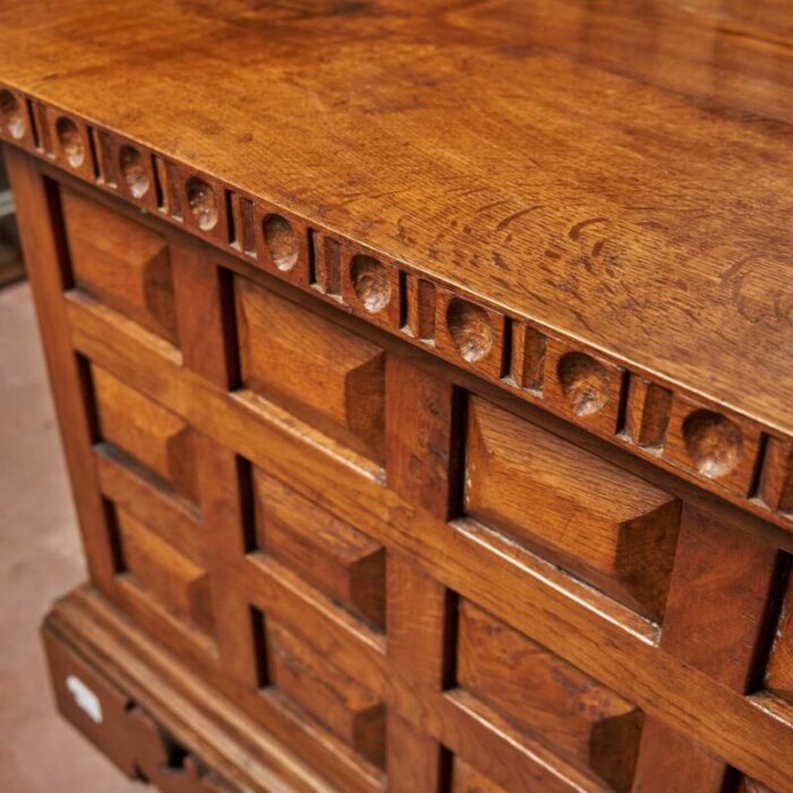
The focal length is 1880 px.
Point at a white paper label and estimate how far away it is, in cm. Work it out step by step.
Position in the image: (85, 698)
Endpoints: (68, 676), (101, 723)
Apparent size = √((101 − 68)² + (723 − 676)²) = 57 px
Real size ≈ 3.9 cm
Distance = focal length × real size ÷ apparent size = 1880 × 3.9 ÷ 57 = 128.6 cm
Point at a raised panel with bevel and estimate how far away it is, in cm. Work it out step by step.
Position in the image: (571, 506)
Endpoints: (467, 434), (668, 574)
Apparent size = √((668 − 467)² + (574 − 434)²) = 245 px
Real size ≈ 10.7 cm
Distance = focal length × real size ÷ apparent size = 1880 × 10.7 ÷ 245 = 82.1 cm
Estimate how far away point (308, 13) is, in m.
1.035
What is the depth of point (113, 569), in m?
1.204
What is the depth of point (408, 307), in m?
0.780
